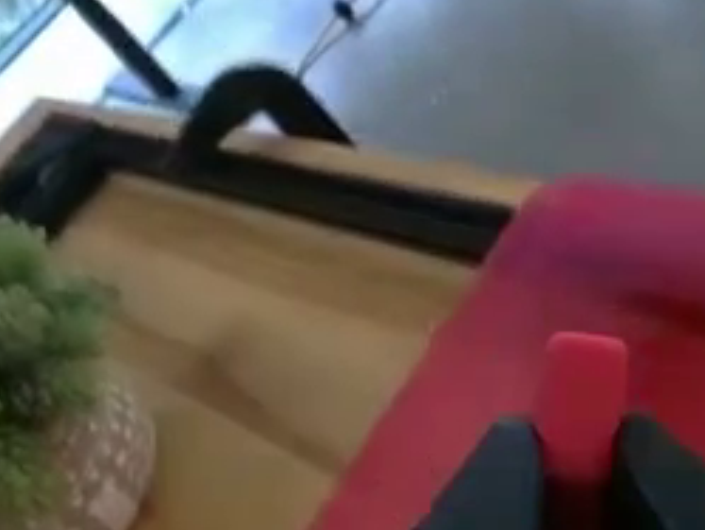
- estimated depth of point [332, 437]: 34.3 cm.
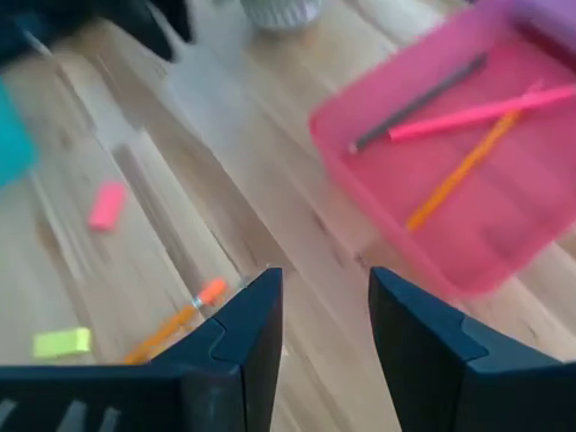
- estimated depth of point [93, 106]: 45.0 cm.
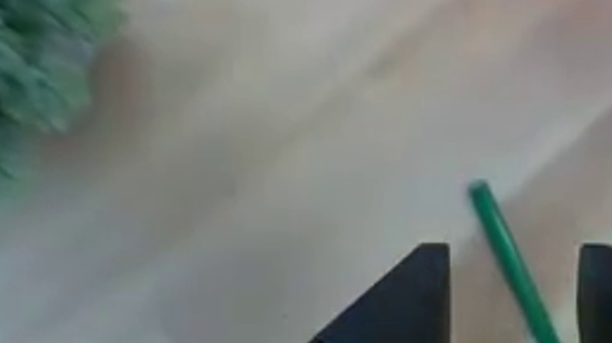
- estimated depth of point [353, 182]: 28.3 cm.
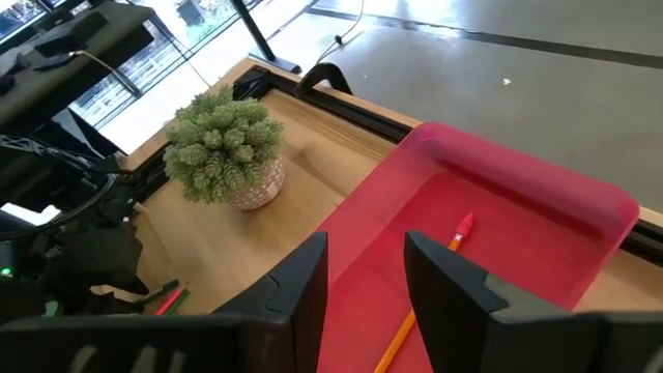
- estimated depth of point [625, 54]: 148.9 cm.
